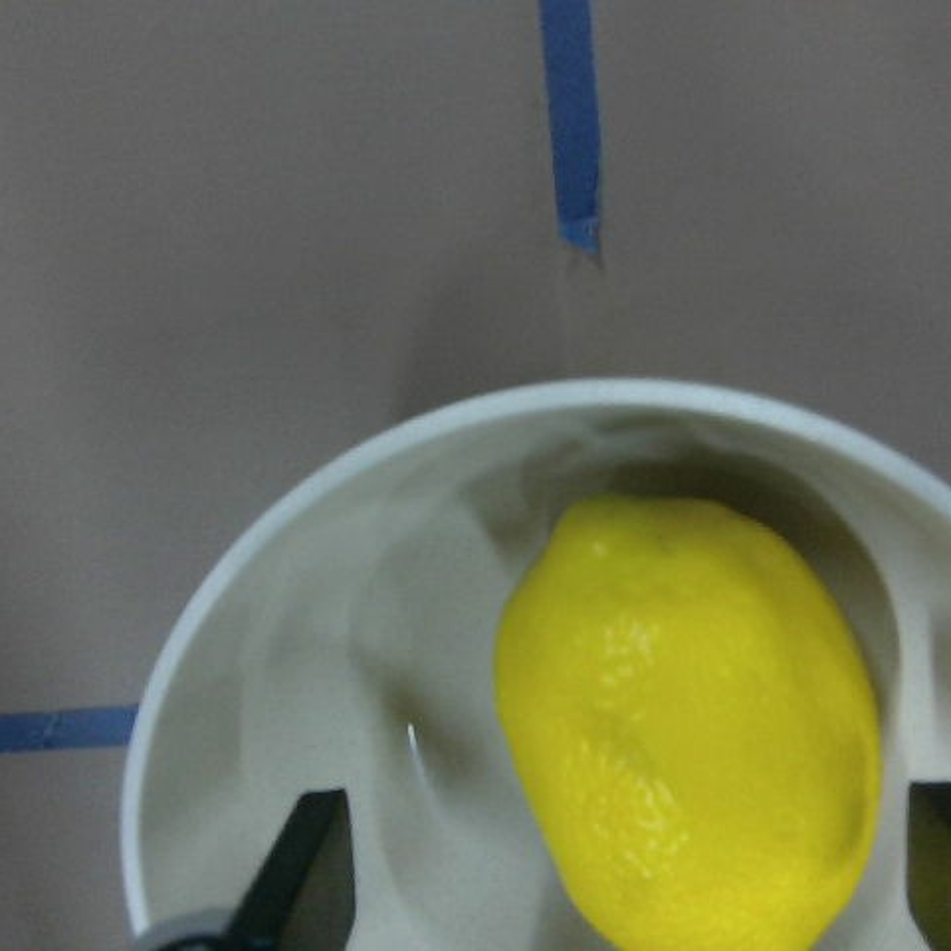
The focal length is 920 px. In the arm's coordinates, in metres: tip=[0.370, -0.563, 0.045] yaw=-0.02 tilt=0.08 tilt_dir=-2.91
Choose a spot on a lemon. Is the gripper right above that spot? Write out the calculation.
Lemon: pixel (690, 724)
Where the gripper would land: (622, 807)
Offset right in the image ≈ 0.011 m
Offset up in the image ≈ 0.017 m
Image right, in the arm's axes = (cos(yaw), sin(yaw)) = (cos(-0.02), sin(-0.02)) = (1.000, -0.020)
Image up, in the arm's axes = (-sin(yaw), cos(yaw)) = (0.020, 1.000)
Move = offset right * image right + offset up * image up = 0.011 * (1.000, -0.020) + 0.017 * (0.020, 1.000) = (0.011, 0.017) m
New position = tip + move = (0.370, -0.563) + (0.011, 0.017) = (0.381, -0.546) m
Distance to move = sqrt(0.011^2 + 0.017^2) = 0.02025 m
Lined up (within 0.02 m)? 0.02025 >= 0.02, so no
